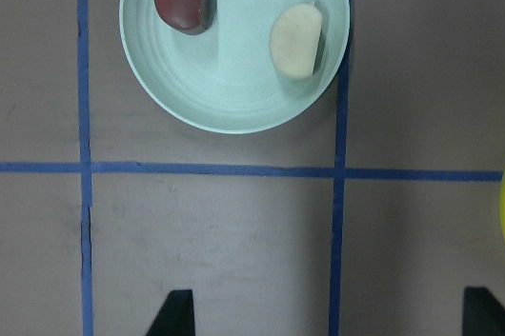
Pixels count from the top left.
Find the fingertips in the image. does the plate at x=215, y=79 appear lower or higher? Higher.
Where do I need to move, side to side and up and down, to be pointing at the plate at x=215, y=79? Left 8.2 centimetres and up 8.7 centimetres.
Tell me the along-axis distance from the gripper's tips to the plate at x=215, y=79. 25.8 centimetres.
